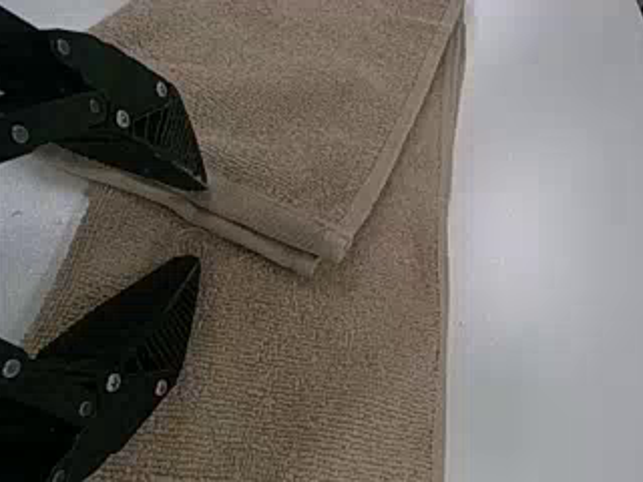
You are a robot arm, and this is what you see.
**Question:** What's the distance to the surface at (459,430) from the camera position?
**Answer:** 188 mm

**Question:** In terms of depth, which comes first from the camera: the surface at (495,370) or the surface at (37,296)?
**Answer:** the surface at (37,296)

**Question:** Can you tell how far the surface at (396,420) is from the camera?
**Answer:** 183 mm

